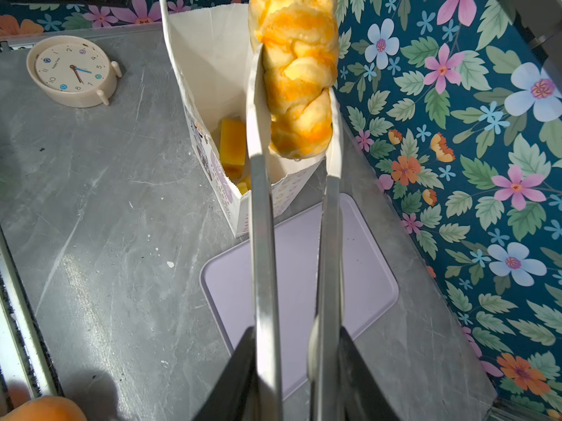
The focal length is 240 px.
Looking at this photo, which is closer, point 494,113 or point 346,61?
point 494,113

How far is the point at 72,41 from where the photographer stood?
46.9cm

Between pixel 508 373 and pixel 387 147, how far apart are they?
22.66 inches

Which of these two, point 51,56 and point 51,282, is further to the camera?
point 51,56

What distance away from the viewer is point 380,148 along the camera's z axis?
0.60 m

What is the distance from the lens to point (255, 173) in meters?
0.10

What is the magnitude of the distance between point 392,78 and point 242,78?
336mm

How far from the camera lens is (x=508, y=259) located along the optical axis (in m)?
0.45

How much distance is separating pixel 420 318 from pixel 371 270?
16.2cm

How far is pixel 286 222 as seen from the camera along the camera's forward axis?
20.53 inches

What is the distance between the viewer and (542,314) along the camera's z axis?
0.43m

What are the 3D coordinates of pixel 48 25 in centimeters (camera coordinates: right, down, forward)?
(-50.3, -37.7, 53.2)

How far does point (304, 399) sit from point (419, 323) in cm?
31.2

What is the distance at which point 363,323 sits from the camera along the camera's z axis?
0.51m

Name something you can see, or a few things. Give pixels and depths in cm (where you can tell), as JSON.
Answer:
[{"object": "lilac tray", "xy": [305, 285]}, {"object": "cream alarm clock", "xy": [71, 71], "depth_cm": 46.0}]

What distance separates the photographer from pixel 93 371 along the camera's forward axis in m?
0.39

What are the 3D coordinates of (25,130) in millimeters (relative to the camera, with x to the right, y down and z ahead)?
(-451, -134, 443)

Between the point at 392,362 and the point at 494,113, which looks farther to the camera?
the point at 392,362
